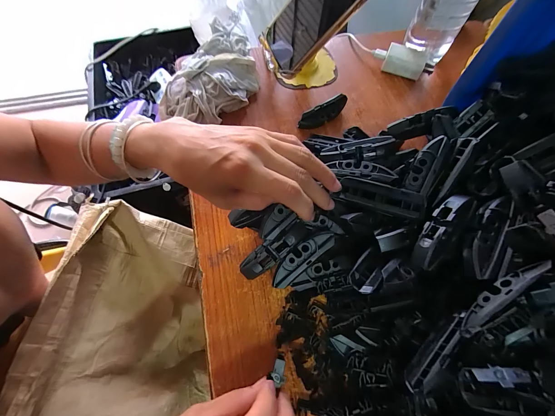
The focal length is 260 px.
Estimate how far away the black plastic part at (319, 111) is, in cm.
33.4
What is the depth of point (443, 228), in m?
0.206
